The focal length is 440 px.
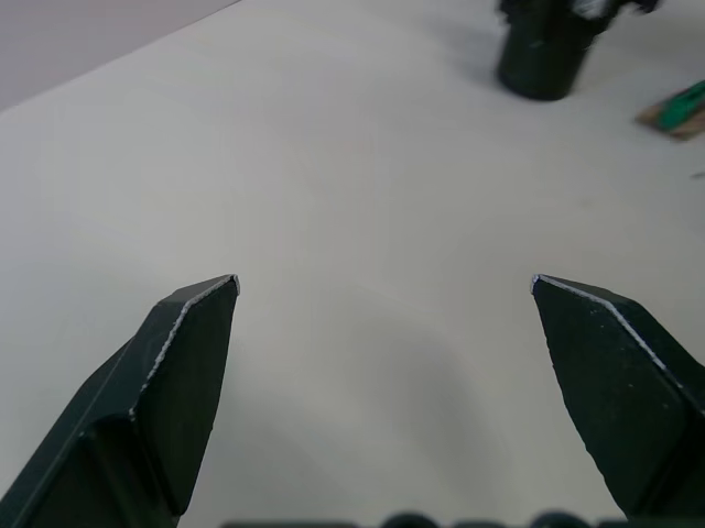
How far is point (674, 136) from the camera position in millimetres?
228

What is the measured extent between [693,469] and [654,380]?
0.012 meters

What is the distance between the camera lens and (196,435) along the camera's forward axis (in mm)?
73

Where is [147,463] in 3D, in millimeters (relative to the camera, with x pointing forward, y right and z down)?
(60, -29, 29)

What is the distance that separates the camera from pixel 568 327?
86mm

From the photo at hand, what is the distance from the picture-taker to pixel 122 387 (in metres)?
0.059

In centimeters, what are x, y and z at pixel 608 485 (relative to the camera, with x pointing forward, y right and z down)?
(7.3, 4.4, 3.8)

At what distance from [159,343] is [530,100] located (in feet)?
0.826

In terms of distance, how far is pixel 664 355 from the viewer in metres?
0.063

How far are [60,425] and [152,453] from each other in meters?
0.013

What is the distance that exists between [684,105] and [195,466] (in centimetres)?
28.4

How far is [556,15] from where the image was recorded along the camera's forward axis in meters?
0.212

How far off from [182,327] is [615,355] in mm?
72

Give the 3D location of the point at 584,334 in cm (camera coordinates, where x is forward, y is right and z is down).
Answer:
(8.0, 4.4, 1.4)

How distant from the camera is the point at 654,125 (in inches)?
9.20

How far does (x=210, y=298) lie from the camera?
0.272ft

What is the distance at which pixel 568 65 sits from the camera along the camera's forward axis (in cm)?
23.0
